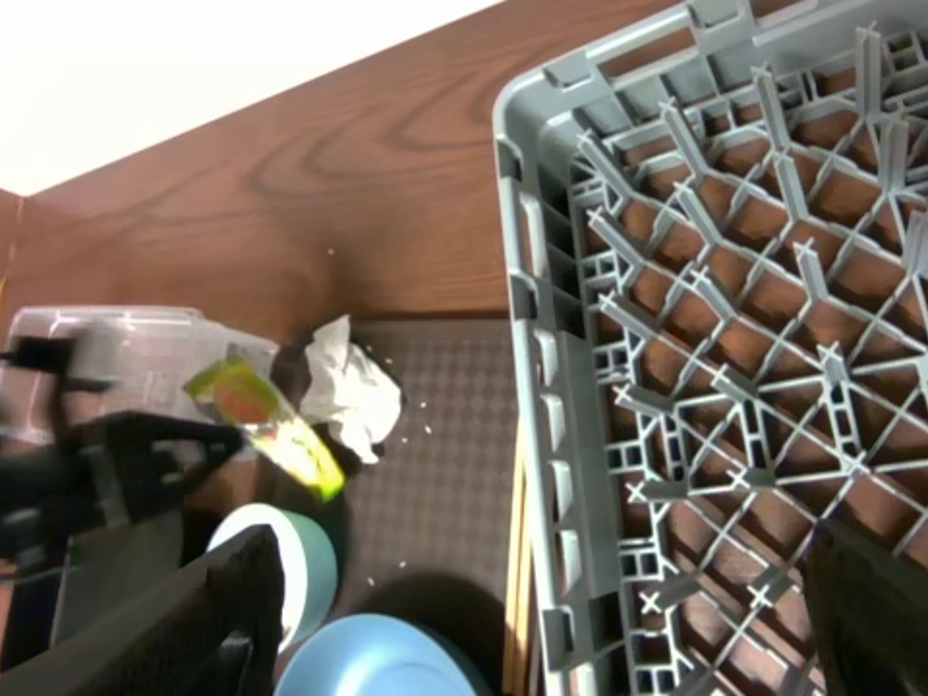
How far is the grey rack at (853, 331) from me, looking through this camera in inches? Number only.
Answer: 14.5
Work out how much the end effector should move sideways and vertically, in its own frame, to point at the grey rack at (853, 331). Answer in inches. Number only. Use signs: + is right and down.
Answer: 7.0, 2.9
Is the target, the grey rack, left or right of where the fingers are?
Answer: right
